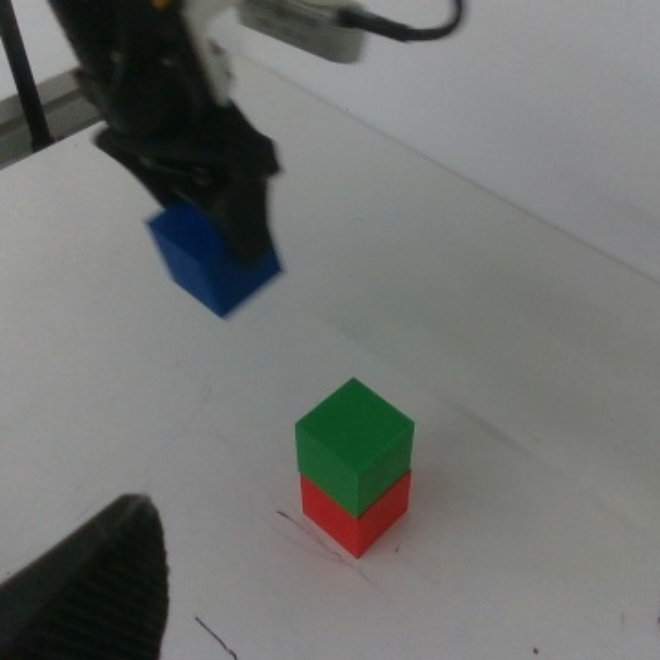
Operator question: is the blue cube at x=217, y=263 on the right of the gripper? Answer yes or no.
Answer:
no
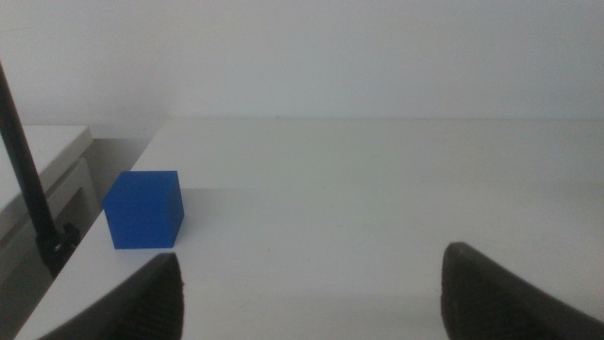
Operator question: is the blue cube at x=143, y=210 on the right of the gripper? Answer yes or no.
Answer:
no
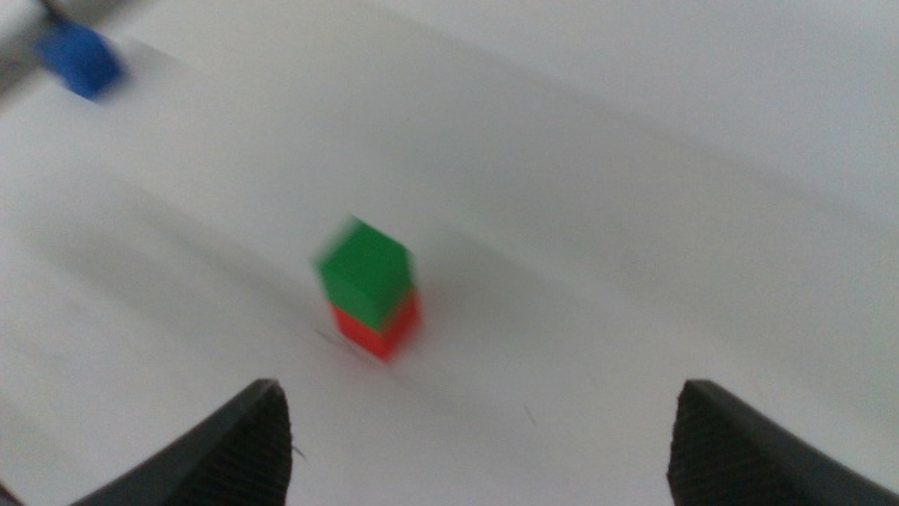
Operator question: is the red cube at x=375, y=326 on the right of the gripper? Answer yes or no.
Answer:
no
